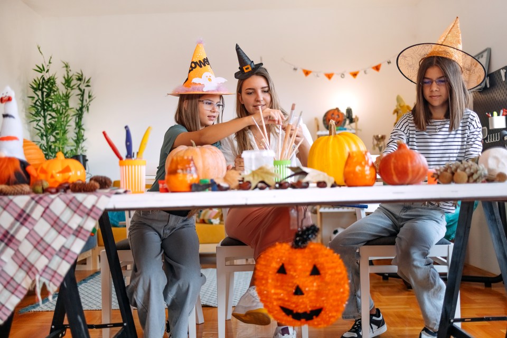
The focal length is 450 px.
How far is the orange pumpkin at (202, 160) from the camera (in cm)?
126.4
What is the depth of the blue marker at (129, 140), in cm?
126.4
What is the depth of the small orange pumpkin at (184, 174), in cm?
111.5
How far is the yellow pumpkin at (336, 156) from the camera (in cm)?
130.0
